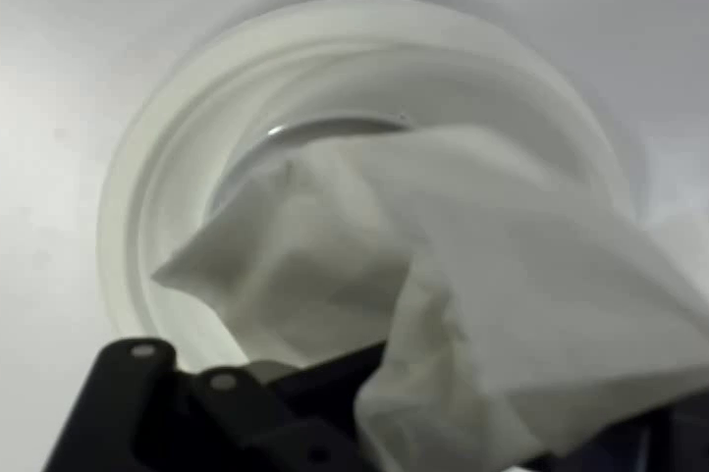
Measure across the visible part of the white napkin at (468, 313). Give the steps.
Actual size ≈ 7.7 cm
Opposite edges: (284, 158), (602, 427)
Apparent size = √((602 - 284)² + (427 - 158)²) = 417 px
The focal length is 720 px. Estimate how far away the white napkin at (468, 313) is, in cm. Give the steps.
Distance from the camera = focal length × actual size / apparent size = 720 × 7.7 / 417 = 13.3 cm
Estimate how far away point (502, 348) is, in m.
0.118
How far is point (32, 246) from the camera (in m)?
0.227
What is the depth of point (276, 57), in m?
0.199
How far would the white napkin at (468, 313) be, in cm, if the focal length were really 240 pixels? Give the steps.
Distance from the camera = focal length × actual size / apparent size = 240 × 7.7 / 417 = 4.4 cm
